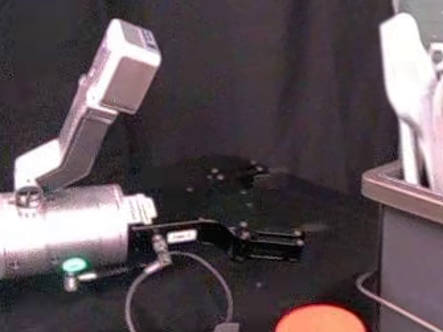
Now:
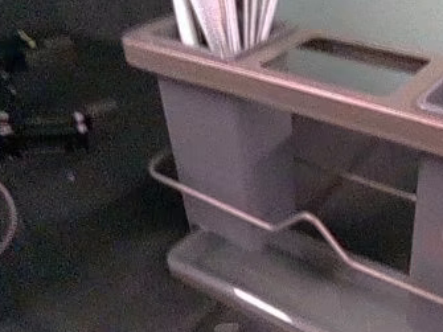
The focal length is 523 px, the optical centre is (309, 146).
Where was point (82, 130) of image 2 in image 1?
[300, 243]
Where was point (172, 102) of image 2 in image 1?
[393, 230]
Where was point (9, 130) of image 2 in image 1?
[247, 236]
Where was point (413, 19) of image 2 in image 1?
out of view
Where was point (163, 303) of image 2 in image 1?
out of view
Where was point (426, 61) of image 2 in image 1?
out of view
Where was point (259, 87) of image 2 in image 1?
out of view
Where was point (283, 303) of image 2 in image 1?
out of view
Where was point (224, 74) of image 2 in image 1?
out of view
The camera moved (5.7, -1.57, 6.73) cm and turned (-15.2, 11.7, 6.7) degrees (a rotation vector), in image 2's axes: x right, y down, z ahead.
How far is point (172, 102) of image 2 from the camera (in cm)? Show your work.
In image 1: (393, 230)
Lens distortion: small
Corrected for the turn = (393, 230) rotated by (15.2, -11.7, -6.7) degrees = (286, 86)
Disparity in x = 286 − 172 = 114 px
Pixels from centre = 286 − 309 = -23 px
Depth = (focal length × move right − pixels from centre × move ahead) / disparity = (523 × 5.7 − (-23) × 6.73) / 114 = (2981.1 − (-154.79)) / 114 = 3135.89 / 114 = 27.5 cm
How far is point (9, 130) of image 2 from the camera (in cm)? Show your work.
In image 1: (247, 236)
Lens distortion: small
Corrected for the turn = (247, 236) rotated by (15.2, -11.7, -6.7) degrees = (139, 110)
Disparity in x = 139 − 9 = 130 px
Pixels from centre = 139 − 309 = -170 px
Depth = (focal length × move right − pixels from centre × move ahead) / disparity = (523 × 5.7 − (-170) × 6.73) / 130 = (2981.1 − (-1144.1)) / 130 = 4125.2 / 130 = 31.7 cm
